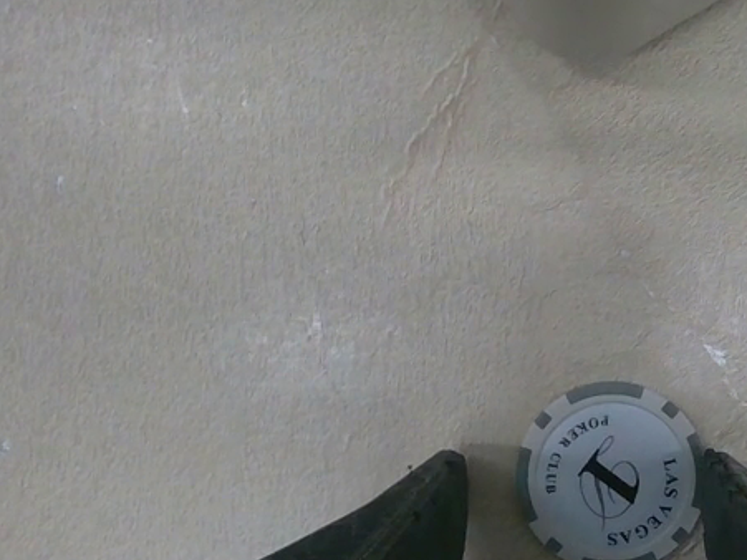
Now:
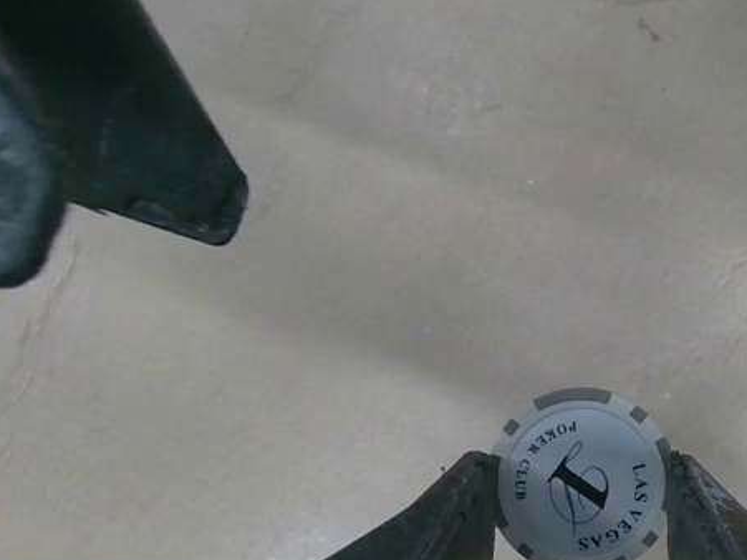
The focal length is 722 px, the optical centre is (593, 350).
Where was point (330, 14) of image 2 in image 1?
out of view
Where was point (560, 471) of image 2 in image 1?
moved
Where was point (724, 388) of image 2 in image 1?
[440, 361]
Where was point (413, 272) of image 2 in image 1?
out of view
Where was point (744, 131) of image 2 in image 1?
out of view
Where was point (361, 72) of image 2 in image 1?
out of view
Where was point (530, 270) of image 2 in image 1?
[116, 305]
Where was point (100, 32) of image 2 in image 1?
moved
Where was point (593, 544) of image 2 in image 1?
moved
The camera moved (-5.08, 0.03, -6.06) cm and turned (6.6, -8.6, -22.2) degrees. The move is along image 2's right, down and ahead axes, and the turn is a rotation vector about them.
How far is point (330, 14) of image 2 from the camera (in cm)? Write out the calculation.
In image 1: out of view, so can't triangulate
Estimated depth ≈ 24.7 cm
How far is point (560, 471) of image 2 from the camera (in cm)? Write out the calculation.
In image 1: it moved, so can't triangulate
Estimated depth ≈ 14.9 cm
